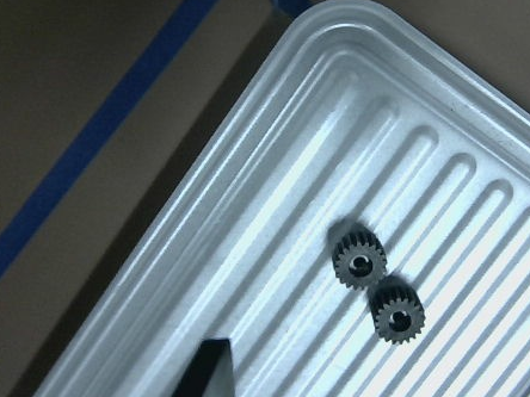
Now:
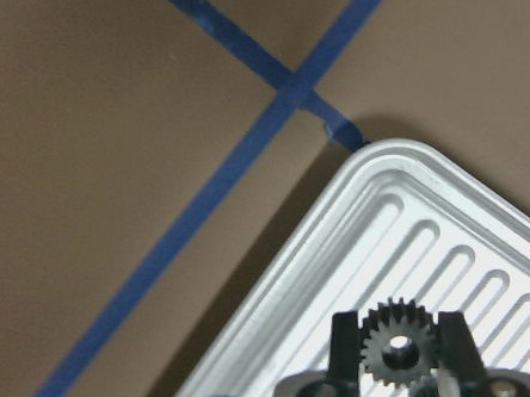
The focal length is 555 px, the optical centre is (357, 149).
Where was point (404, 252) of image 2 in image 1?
[360, 134]
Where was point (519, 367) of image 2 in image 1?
[489, 264]
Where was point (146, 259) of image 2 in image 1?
[78, 142]
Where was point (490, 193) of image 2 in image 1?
[449, 62]
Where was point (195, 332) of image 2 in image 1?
[134, 224]
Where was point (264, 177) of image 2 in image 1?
[204, 49]
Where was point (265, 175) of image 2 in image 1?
[206, 47]
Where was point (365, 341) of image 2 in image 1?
on the gripper
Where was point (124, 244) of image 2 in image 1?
[54, 125]
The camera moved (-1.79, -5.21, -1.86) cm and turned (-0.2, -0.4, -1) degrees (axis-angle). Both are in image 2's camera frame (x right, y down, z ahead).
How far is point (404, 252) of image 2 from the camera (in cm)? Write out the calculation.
In image 1: (360, 134)
Lens distortion: small
Corrected for the turn = (360, 134) rotated by (0.2, 0.4, 1) degrees = (364, 132)
Parallax in y = 132 − 252 = -120 px
Pixels from centre = 132 − 149 = -17 px
Depth = (focal length × move down − pixels from centre × move ahead) ÷ parallax = (555 × (-5.21) − (-17) × (-1.86)) ÷ (-120) = (-2891.55 − 31.62) ÷ (-120) = -2923.17 ÷ (-120) = 24.4 cm
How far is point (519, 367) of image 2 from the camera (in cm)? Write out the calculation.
In image 1: (489, 264)
Lens distortion: small
Corrected for the turn = (489, 264) rotated by (0.2, 0.4, 1) degrees = (491, 264)
Parallax in y = 264 − 367 = -103 px
Pixels from centre = 264 − 149 = 115 px
Depth = (focal length × move down − pixels from centre × move ahead) ÷ parallax = (555 × (-5.21) − 115 × (-1.86)) ÷ (-103) = (-2891.55 − (-213.9)) ÷ (-103) = -2677.65 ÷ (-103) = 26.0 cm
